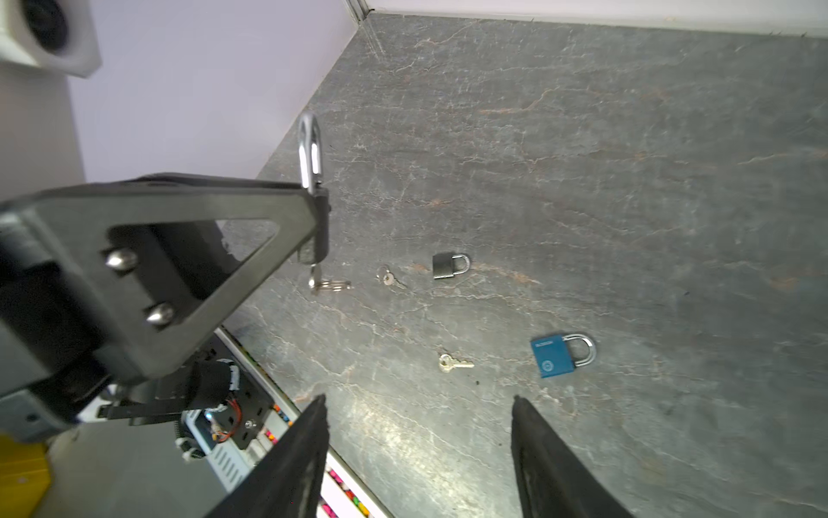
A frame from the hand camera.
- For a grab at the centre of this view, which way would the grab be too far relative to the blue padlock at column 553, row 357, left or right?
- left
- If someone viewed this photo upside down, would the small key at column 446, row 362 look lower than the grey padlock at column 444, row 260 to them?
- no
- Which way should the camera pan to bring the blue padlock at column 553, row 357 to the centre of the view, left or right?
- right
